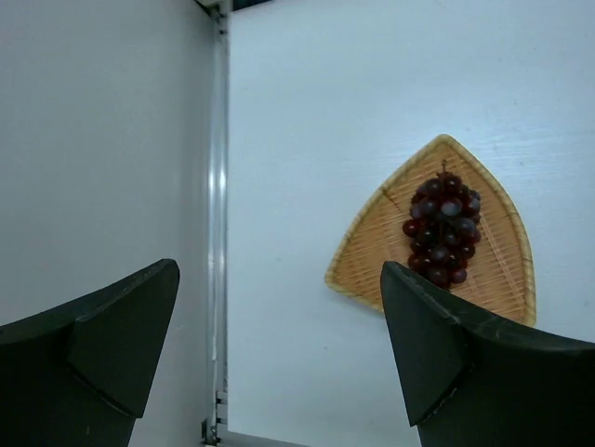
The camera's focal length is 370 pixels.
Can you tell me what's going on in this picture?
A gripper with two black fingers is over a white surface, where a bunch of dark red grapes sits on a woven, roughly triangular tan tray.
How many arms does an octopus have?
An octopus has eight arms.
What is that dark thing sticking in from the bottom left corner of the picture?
It looks like one of the gripper's black fingers.
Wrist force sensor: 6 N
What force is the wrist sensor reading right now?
6 N.
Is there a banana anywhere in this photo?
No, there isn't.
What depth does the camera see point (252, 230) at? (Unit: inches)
~21.7 in
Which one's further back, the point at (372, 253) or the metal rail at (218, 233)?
the metal rail
